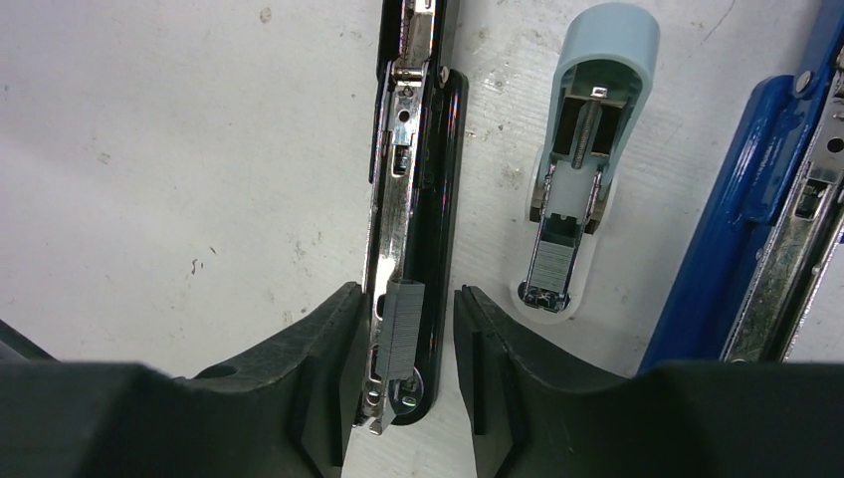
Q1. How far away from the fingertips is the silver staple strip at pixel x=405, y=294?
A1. 0.7 centimeters

